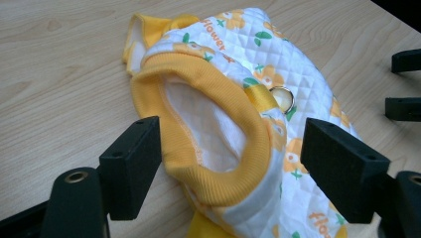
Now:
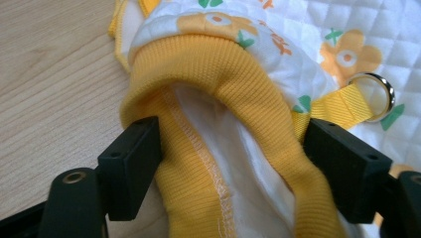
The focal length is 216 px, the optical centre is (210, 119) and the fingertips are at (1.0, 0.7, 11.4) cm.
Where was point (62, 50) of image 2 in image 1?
[88, 67]
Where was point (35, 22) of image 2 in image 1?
[69, 50]
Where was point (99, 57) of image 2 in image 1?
[114, 73]
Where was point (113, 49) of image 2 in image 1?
[124, 68]
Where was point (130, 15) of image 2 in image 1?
[138, 49]
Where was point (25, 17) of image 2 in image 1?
[63, 46]
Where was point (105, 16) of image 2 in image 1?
[118, 49]
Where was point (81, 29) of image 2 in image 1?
[102, 56]
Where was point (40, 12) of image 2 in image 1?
[73, 44]
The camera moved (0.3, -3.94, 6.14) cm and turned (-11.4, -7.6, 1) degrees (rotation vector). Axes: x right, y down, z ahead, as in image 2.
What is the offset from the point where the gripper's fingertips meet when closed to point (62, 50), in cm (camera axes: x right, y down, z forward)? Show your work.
Match in image 1: (88, 67)
Lens distortion: small
Without the rotation = (88, 67) rotated by (11.4, 7.6, -1) degrees = (115, 26)
Shift in x = 115 - 62 = 53 px
Pixels from centre = 115 - 210 = -95 px
Depth = (focal length × move right - pixels from centre × move ahead) / shift = (216 × 0.3 - (-95) × 6.14) / 53 = (64.8 - (-583.3)) / 53 = 648.1 / 53 = 12.2 cm
Right of the camera ≈ -8.5 cm
Down from the camera ≈ -4.0 cm
From the fingertips = (right, down, depth) - fingertips = (-8.5, -4.0, 12.2) - (1.0, 0.7, 11.4) = (-9.5, -4.7, 0.8) cm
Is that point where the fingertips would close? no
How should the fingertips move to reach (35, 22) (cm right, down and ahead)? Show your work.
Match in image 1: (69, 50)
Lens distortion: small
Without the rotation = (69, 50) rotated by (11.4, 7.6, -1) degrees = (96, 9)
Shift in x = 96 - 35 = 61 px
Pixels from centre = 96 - 210 = -114 px
Depth = (focal length × move right - pixels from centre × move ahead) / shift = (216 × 0.3 - (-114) × 6.14) / 61 = (64.8 - (-699.96)) / 61 = 764.76 / 61 = 12.5 cm
Right of the camera = (x - centre x) × depth / focal length = (35 - 210) × 12.5 / 216 = -10.1 cm
Down from the camera = (y - centre y) × depth / focal length = (22 - 119) × 12.5 / 216 = -5.6 cm
From the fingertips = (right, down, depth) - fingertips = (-10.1, -5.6, 12.5) - (1.0, 0.7, 11.4) = (-11.1, -6.3, 1.1) cm
Is that point where the fingertips would close? no
